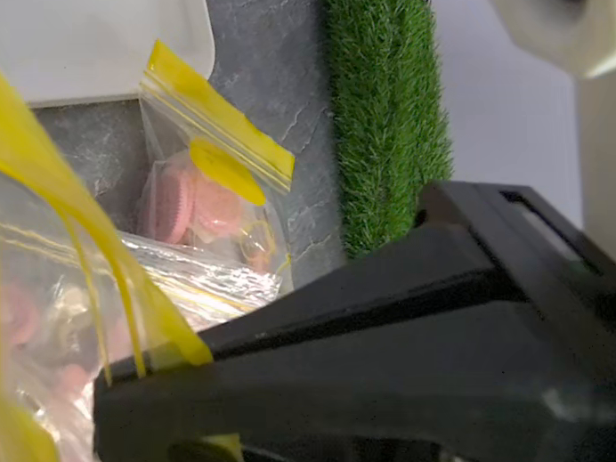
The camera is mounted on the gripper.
Question: Camera-to-spot at pixel [129, 138] range in centimeters?
Answer: about 34.2 centimetres

Question: The spot at pixel [304, 302] is less than 4.5 centimetres from camera, true? (Y/N)
Answer: N

Question: For the spot at pixel [263, 320] and the spot at pixel [383, 101], which is farther from the camera?
Answer: the spot at pixel [383, 101]

Question: closer one? the spot at pixel [113, 24] / the spot at pixel [306, 431]
Answer: the spot at pixel [306, 431]

Question: What's the z-distance of the spot at pixel [197, 348] from the camera in centimeters?
Answer: about 10.2 centimetres

